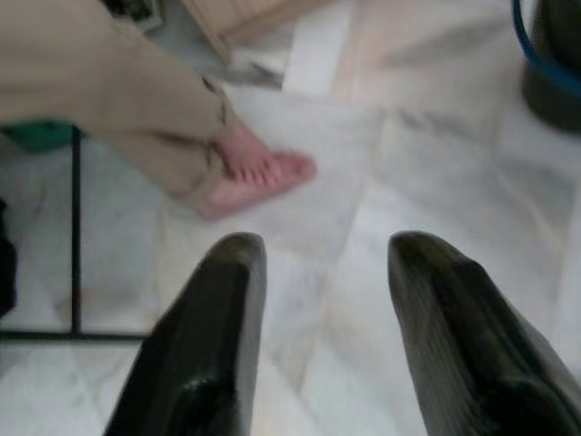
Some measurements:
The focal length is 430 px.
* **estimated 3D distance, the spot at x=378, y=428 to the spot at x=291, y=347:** 19 centimetres
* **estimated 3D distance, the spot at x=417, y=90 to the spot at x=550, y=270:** 41 centimetres
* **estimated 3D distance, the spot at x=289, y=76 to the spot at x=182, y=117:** 38 centimetres
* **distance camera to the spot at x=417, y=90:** 84 centimetres
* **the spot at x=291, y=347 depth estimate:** 74 centimetres
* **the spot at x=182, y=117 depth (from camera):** 62 centimetres
